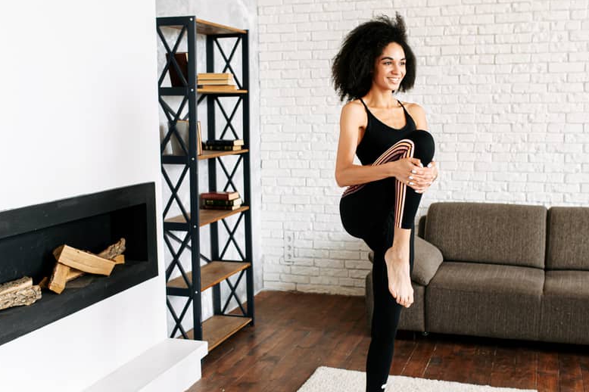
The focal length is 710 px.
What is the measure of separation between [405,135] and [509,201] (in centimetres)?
257

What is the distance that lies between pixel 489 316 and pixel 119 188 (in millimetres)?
2233

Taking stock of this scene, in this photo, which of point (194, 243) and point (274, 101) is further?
point (274, 101)

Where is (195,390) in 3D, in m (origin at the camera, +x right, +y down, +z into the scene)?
(-0.49, 0.96, 3.50)

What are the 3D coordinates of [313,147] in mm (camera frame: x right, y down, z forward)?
(146, -368, 5341)

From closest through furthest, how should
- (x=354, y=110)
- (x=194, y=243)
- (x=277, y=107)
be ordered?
(x=354, y=110) < (x=194, y=243) < (x=277, y=107)

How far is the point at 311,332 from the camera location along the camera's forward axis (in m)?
4.45

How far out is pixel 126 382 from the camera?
10.2 feet

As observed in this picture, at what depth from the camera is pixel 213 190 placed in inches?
184

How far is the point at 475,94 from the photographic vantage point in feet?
16.2

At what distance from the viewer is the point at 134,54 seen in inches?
130

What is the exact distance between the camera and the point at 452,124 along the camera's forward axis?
499 centimetres

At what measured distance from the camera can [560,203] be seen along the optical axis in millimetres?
4819

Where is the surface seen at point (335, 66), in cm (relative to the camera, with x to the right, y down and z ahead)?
(16, -51, 282)

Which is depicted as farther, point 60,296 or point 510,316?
point 510,316

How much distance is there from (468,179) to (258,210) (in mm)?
1607

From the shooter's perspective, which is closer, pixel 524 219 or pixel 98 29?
pixel 98 29

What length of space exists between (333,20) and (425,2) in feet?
2.23

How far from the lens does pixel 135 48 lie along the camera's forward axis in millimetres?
3301

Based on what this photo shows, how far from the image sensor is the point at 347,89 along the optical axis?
2.79 m

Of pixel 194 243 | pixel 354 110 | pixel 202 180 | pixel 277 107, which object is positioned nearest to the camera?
pixel 354 110

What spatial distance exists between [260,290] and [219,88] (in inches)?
78.8

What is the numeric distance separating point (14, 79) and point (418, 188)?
1.49 meters
